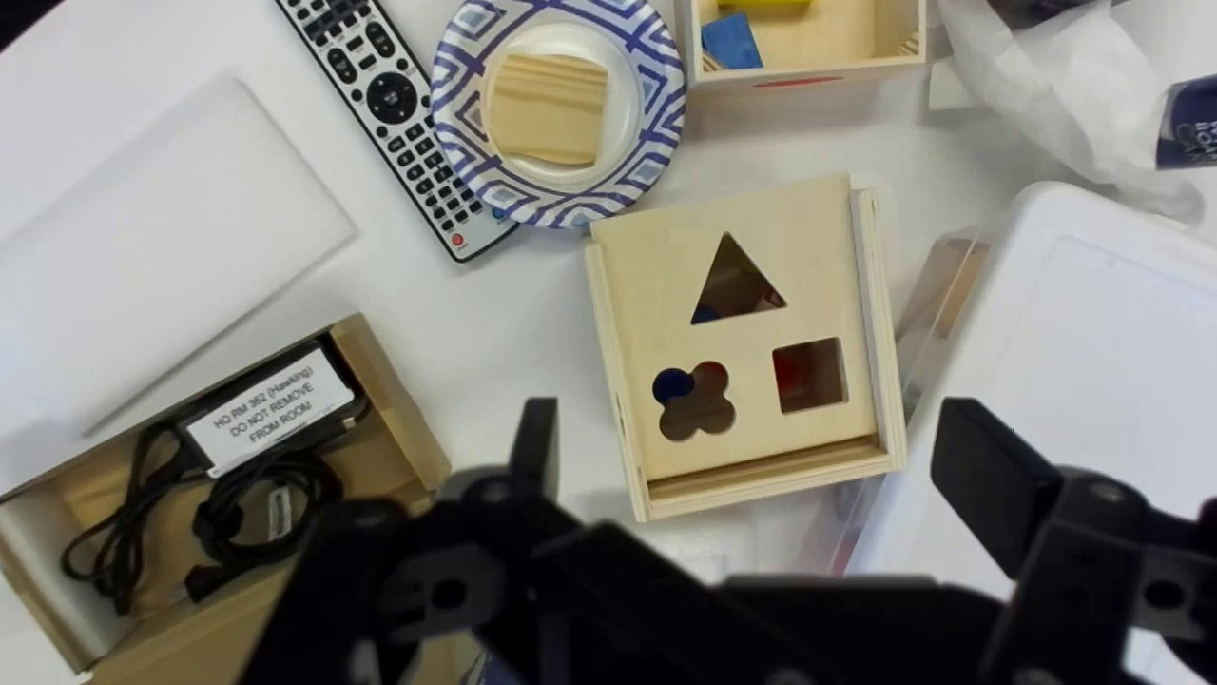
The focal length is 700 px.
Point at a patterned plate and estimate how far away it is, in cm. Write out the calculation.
Pixel: (610, 31)
Edge pixels: (434, 114), (684, 114)
Apparent span = 684 - 434 = 250 px
True span ≈ 14.6 cm
Distance = focal length * true span / apparent span = 700 * 14.6 / 250 = 40.9 cm
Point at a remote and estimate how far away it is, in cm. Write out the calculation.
Pixel: (374, 68)
Edge pixels: (367, 134), (430, 91)
Apparent span = sqrt((430 - 367)^2 + (134 - 91)^2) = 76 px
True span ≈ 4.6 cm
Distance = focal length * true span / apparent span = 700 * 4.6 / 76 = 42.4 cm
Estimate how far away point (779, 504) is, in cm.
48.6
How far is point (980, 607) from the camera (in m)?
0.09
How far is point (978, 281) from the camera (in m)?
0.37
